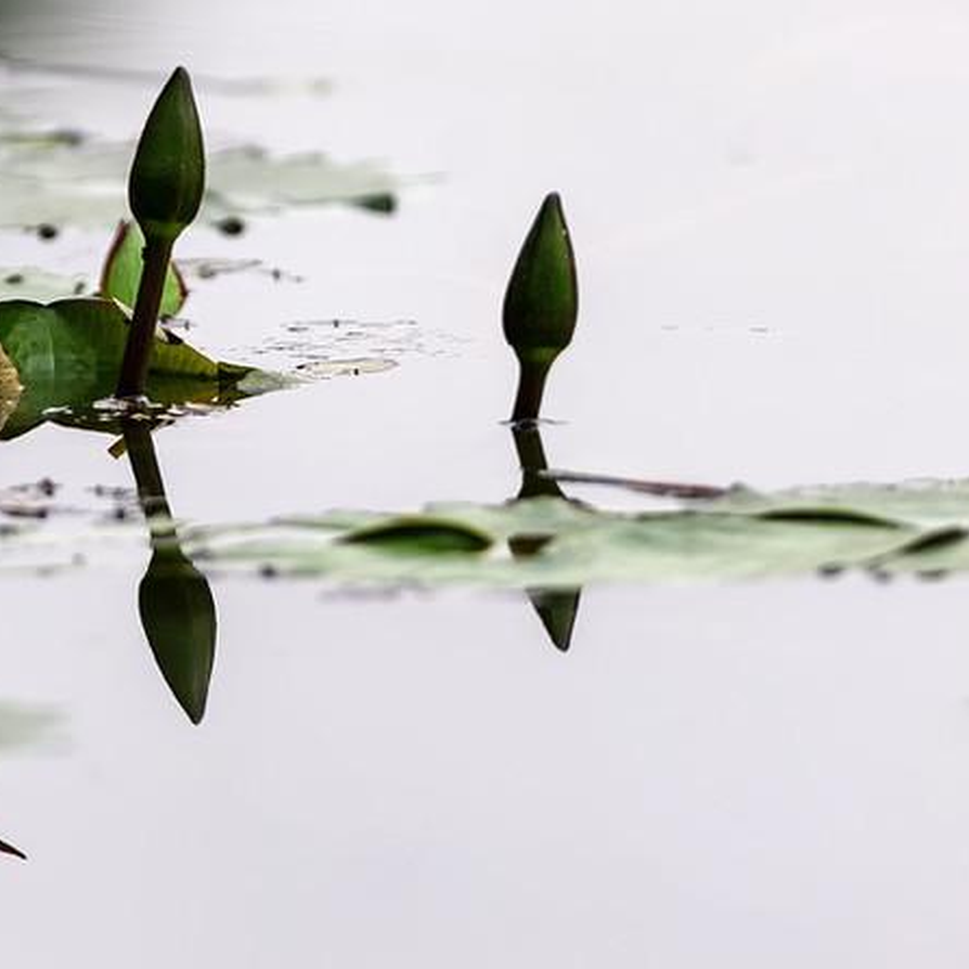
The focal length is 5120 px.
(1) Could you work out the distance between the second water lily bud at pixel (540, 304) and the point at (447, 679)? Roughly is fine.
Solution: 0.2 m.
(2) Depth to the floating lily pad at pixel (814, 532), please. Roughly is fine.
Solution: 1.4 m.
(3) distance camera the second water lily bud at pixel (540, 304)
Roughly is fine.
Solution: 1.6 m.
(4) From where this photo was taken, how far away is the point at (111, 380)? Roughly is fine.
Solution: 1.6 m.
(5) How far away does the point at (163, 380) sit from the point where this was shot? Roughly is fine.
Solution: 1.6 m.
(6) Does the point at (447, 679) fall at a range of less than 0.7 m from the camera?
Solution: No.
